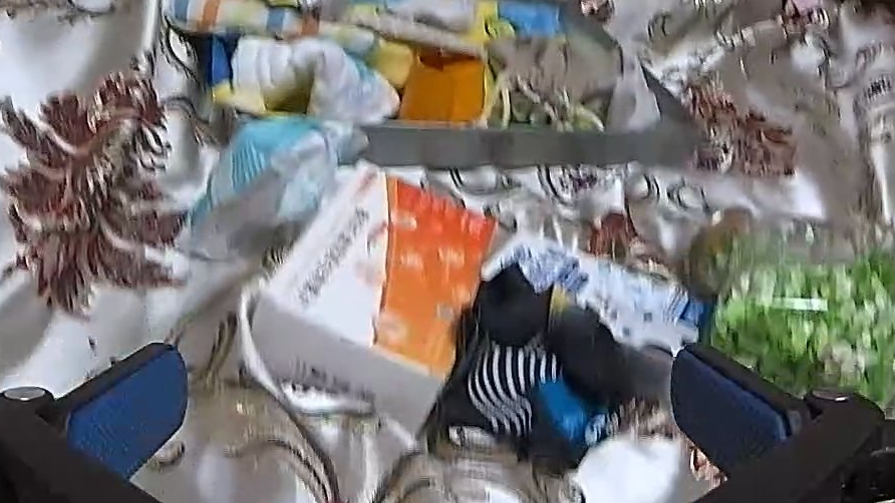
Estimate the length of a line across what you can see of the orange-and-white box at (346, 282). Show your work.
Physical size ~ 7.3 cm
Opposite edges: (286, 257), (454, 327)
Size in pixels = sqrt((454 - 286)**2 + (327 - 257)**2) = 182 px
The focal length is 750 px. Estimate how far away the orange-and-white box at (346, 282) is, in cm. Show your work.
Depth = focal length * physical size / size in pixels = 750 * 7.3 / 182 = 30.1 cm
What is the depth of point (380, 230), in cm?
33.8
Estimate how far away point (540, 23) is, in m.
0.729
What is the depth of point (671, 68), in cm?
71.3
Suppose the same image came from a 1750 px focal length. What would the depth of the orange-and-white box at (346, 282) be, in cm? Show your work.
Depth = focal length * physical size / size in pixels = 1750 * 7.3 / 182 = 70.2 cm
